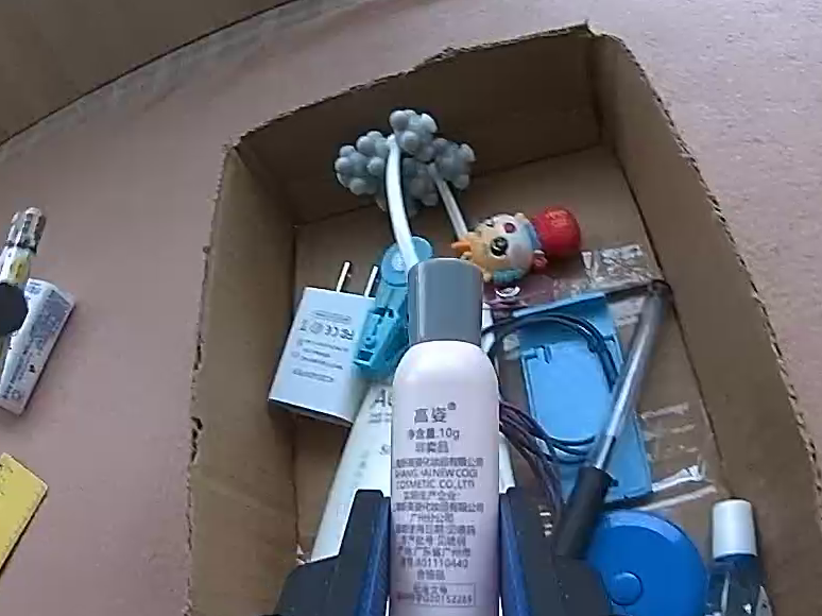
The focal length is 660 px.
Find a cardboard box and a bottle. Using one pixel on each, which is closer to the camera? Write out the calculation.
Cardboard box: pixel (559, 118), depth ≈ 27.1 cm
Bottle: pixel (447, 381), depth ≈ 11.6 cm
Comparison: 11.6 < 27.1
Closer to the camera: bottle
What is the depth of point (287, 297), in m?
0.28
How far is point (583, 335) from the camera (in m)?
0.23
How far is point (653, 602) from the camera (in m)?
0.17
